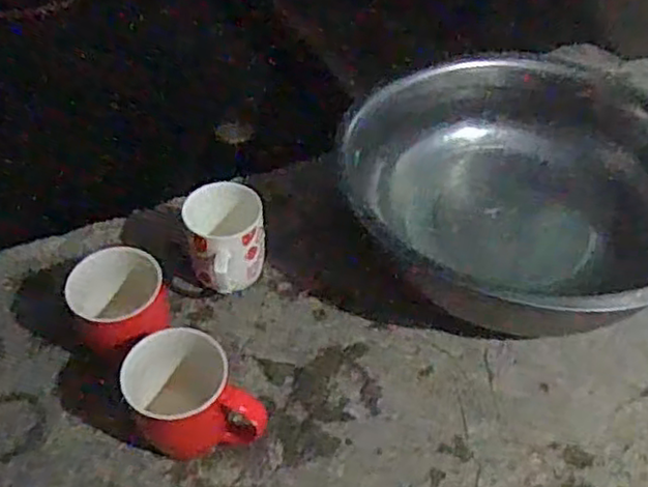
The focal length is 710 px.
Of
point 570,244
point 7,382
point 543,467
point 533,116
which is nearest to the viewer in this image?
point 543,467

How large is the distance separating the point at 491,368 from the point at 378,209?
0.192 metres

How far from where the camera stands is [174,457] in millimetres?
569

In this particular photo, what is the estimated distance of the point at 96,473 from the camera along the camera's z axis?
566 millimetres

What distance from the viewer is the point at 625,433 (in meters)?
0.587

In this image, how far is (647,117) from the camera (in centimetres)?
75.4

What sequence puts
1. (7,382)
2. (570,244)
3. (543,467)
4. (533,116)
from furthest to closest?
(533,116), (570,244), (7,382), (543,467)

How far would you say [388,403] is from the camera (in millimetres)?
611

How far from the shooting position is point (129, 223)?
772 millimetres

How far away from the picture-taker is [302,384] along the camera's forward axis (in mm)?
625

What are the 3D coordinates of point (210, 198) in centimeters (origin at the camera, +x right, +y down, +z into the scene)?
(-10.8, -4.3, 67.4)

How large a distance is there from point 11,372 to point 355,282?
33.2 cm

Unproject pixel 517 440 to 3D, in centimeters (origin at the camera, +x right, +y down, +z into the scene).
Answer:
(15.9, 16.3, 58.1)

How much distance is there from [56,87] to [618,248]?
58.7cm

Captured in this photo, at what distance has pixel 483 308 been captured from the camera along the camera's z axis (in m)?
0.679

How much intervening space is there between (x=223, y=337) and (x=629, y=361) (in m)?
0.370

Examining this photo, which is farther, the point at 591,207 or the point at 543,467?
the point at 591,207

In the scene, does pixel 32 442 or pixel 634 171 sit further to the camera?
pixel 634 171

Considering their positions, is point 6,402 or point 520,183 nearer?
point 6,402

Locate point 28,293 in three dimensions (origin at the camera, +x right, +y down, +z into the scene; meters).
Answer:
(-0.295, 0.050, 0.698)

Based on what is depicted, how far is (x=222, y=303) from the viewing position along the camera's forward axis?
2.260ft

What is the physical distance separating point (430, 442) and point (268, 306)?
0.206 m

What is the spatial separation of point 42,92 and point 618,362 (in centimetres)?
61.4
